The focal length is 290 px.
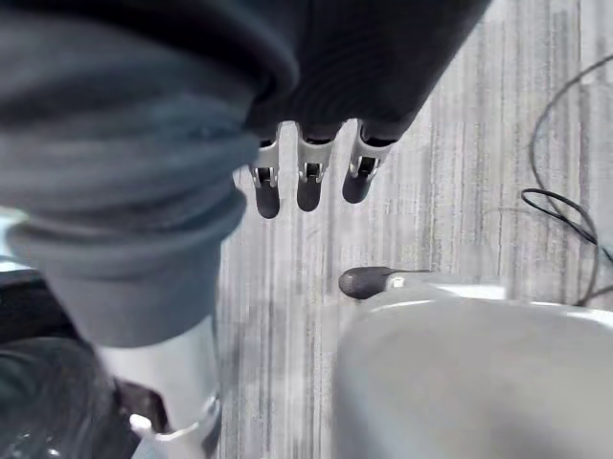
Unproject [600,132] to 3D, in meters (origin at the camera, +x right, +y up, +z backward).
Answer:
(0.537, 0.193, -0.499)

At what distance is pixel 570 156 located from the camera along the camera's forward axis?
0.513 m

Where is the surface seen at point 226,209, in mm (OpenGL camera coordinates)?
(-15, 6, -59)

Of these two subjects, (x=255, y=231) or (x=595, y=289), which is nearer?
(x=595, y=289)

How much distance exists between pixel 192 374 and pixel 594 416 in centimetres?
20.3

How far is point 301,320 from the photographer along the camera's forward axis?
0.667 metres

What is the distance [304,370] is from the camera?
65.9 centimetres

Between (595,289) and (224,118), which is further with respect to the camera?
(595,289)

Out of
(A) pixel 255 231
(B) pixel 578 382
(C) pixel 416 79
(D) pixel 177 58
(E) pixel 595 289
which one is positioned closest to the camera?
(D) pixel 177 58

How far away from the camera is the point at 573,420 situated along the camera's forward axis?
0.145 meters

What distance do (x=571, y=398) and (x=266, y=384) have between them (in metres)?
0.667

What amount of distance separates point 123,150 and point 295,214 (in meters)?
0.649

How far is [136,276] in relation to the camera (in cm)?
4.9

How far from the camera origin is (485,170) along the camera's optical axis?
558mm

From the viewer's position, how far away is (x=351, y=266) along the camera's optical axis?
63.3 centimetres

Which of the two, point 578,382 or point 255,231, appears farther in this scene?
point 255,231

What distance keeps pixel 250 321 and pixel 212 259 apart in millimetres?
691

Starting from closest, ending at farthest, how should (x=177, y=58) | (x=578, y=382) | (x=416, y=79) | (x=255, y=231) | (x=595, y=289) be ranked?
1. (x=177, y=58)
2. (x=416, y=79)
3. (x=578, y=382)
4. (x=595, y=289)
5. (x=255, y=231)

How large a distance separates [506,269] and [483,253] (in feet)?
0.153

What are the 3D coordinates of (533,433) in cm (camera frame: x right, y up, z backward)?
(12.5, -10.3, -15.0)

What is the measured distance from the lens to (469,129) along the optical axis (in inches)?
22.47

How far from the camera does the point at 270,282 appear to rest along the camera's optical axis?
27.56 inches

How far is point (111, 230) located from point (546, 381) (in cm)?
16.7
